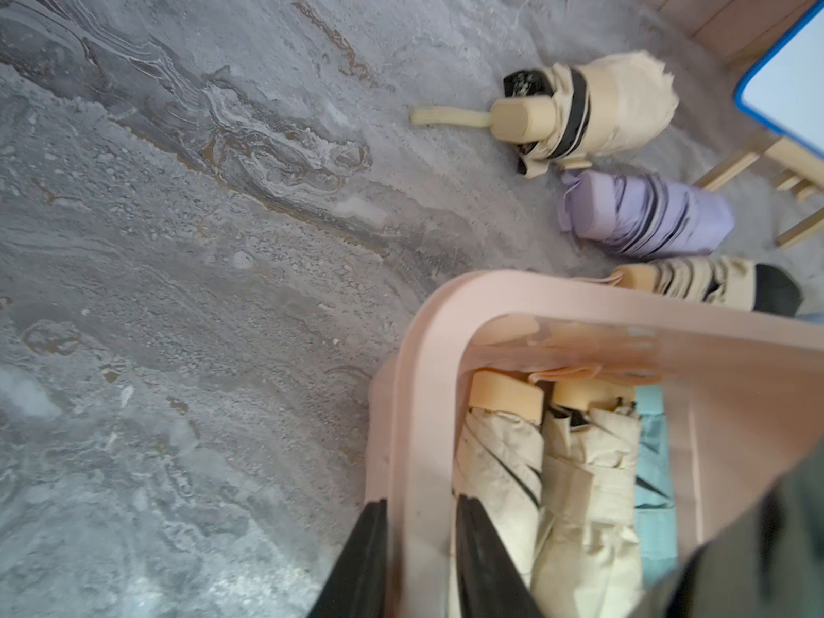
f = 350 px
The alignment correction needed for the lilac umbrella in the tool frame is 18.3 centimeters to the right and 2.9 centimeters up.
Ignoring sideways offset, the lilac umbrella is ahead of the fingertips along the tool axis by 22.1 centimeters.
